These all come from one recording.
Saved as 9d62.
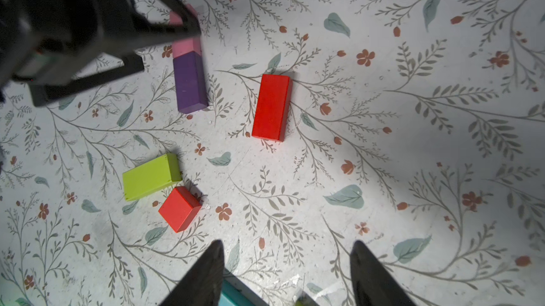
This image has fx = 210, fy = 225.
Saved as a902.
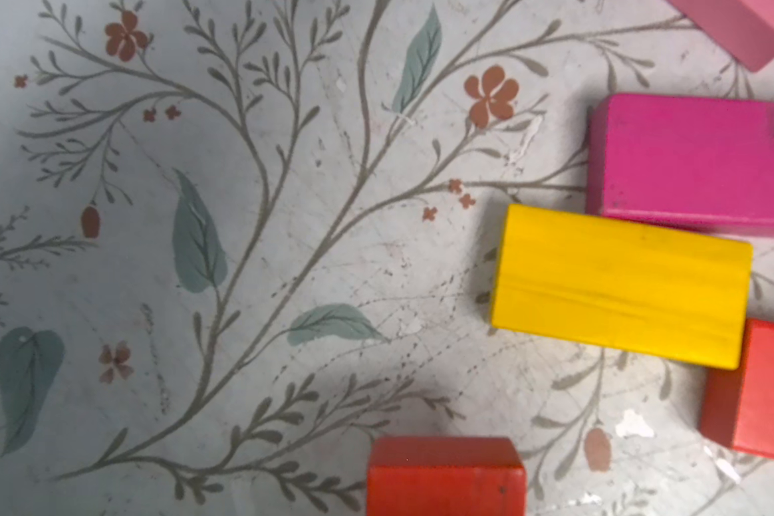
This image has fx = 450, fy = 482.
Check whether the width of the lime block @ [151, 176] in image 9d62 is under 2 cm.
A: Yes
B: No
B: No
